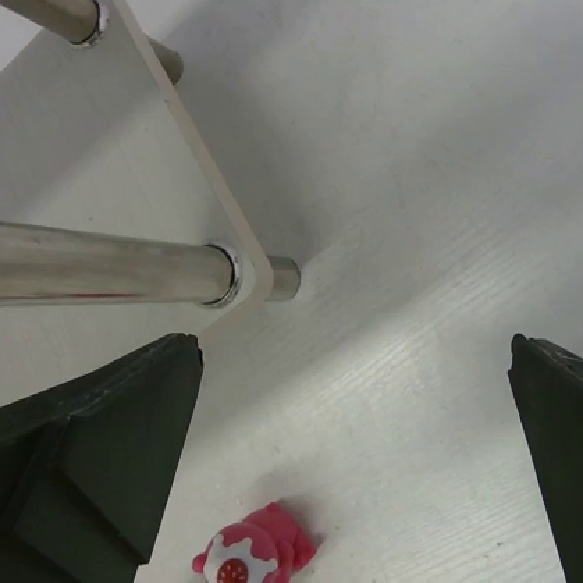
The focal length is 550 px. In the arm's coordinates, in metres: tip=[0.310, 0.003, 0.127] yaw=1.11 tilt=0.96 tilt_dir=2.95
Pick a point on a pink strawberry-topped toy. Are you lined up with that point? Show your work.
Pink strawberry-topped toy: pixel (262, 548)
Spot straight below the gripper: (440, 296)
Error right in the picture ≈ -0.073 m
Error up in the picture ≈ -0.114 m
Picture right, in the arm's axes = (cos(yaw), sin(yaw)) = (cos(1.11), sin(1.11)) = (0.445, 0.896)
Picture up, in the arm's axes = (-sin(yaw), cos(yaw)) = (-0.896, 0.445)
Move = error right · picture right + error up · picture up = -0.073 · (0.445, 0.896) + (-0.114) · (-0.896, 0.445) = (0.070, -0.116) m
Goal = tip + move = (0.310, 0.003) + (0.070, -0.116) = (0.380, -0.113) m
Length of the move = √(0.070² + (-0.116)²) = 0.135 m
Lined up (within 0.02 m)? 0.135 ≥ 0.02, so no
